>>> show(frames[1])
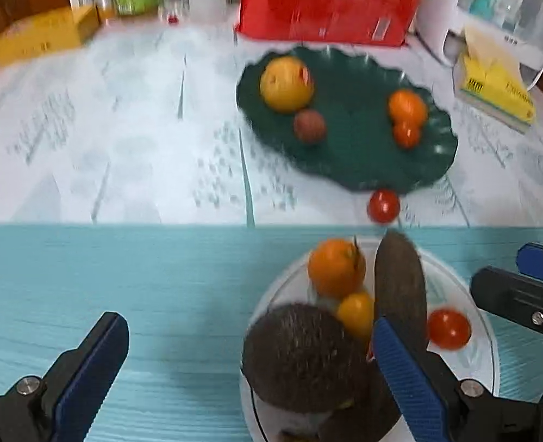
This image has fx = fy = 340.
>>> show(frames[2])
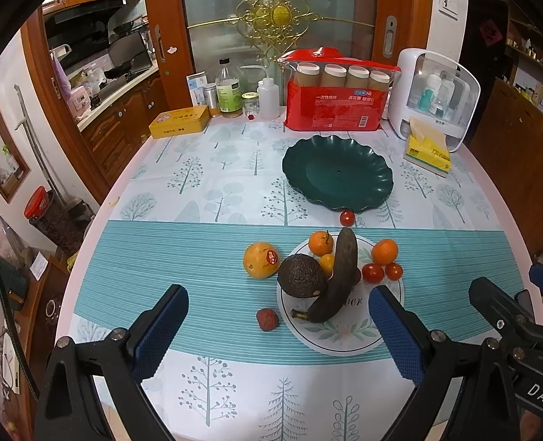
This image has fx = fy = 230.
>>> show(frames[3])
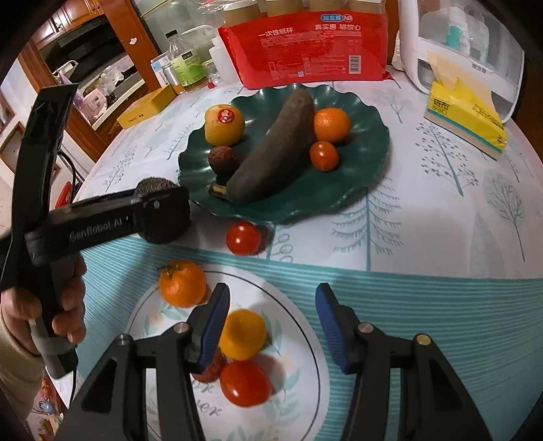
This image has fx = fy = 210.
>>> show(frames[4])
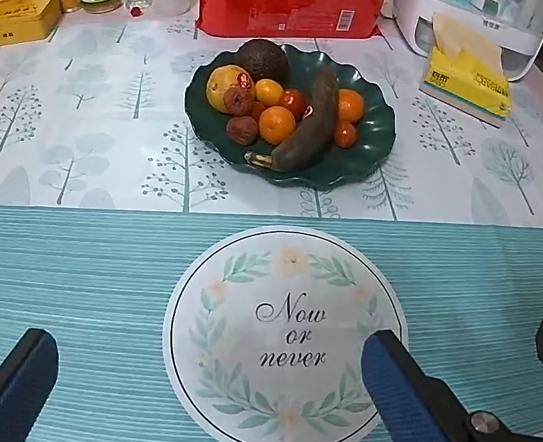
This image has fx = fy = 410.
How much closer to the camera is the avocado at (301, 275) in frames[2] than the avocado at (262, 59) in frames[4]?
17.3 centimetres

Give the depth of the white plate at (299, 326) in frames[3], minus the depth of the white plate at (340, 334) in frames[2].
-13.9 centimetres

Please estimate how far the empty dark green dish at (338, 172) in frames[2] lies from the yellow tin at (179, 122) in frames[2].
47.8 centimetres

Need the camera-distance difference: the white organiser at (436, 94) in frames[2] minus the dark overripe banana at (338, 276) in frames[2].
18.8 centimetres

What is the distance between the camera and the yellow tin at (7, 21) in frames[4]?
49.7 centimetres

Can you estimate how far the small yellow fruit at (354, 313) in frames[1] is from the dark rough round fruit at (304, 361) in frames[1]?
6.0 centimetres

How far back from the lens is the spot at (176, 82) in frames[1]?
36.2 centimetres

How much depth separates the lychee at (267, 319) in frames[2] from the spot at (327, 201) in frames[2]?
13.8 centimetres

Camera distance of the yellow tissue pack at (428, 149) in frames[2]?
45.6 centimetres

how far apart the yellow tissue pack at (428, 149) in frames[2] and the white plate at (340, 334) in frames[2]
49.5 centimetres

